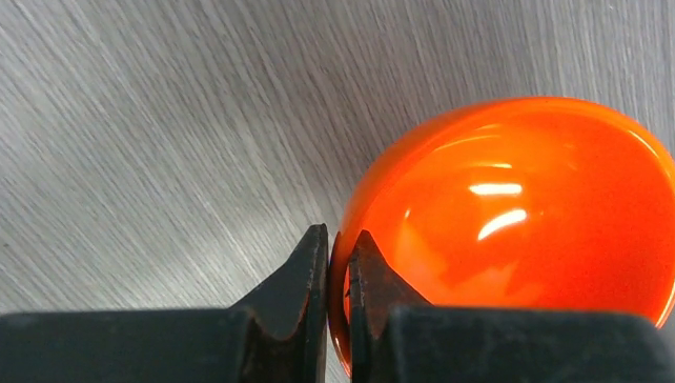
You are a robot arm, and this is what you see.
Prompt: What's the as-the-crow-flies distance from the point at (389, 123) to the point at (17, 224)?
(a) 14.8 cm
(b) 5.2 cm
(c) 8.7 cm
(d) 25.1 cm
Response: a

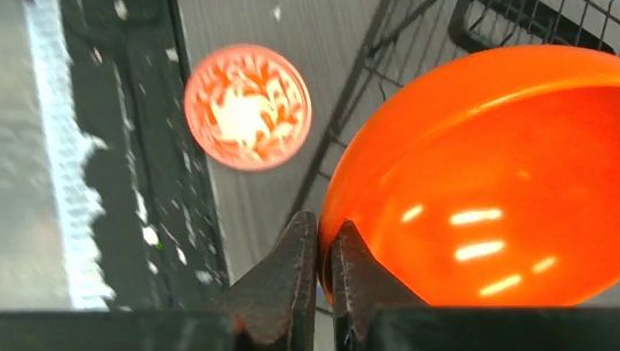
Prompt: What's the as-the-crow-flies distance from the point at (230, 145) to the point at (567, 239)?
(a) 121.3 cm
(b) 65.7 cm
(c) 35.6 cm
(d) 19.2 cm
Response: c

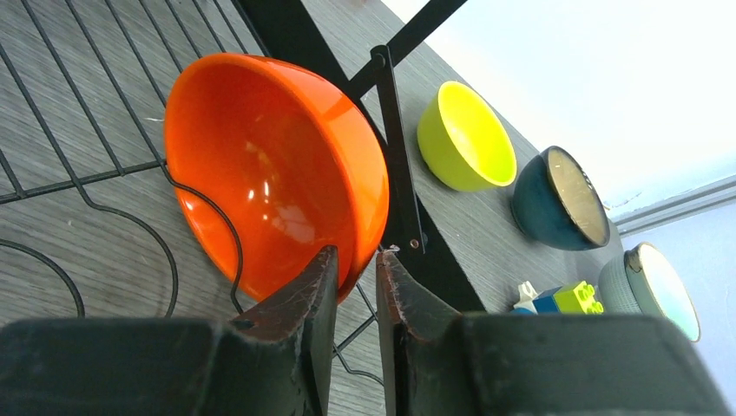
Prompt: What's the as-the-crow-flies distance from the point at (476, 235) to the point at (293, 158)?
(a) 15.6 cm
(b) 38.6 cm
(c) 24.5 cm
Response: c

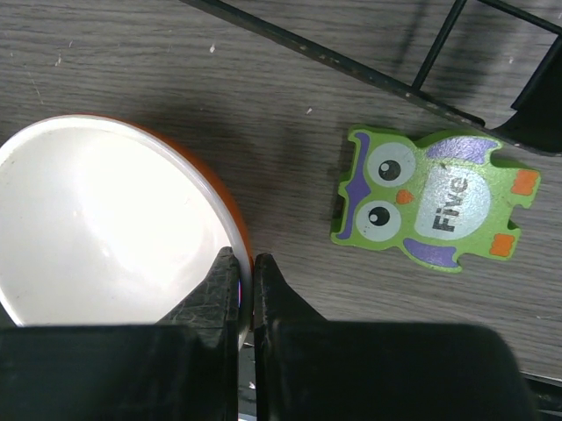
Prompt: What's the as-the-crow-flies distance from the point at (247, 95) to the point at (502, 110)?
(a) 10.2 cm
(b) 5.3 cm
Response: a

